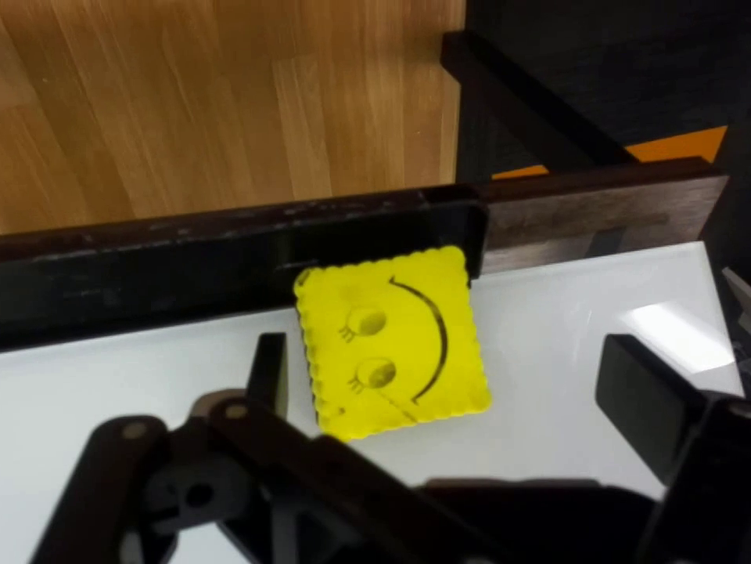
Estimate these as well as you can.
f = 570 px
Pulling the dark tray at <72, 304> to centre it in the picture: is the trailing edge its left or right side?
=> left
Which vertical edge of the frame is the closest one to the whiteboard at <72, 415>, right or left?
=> left
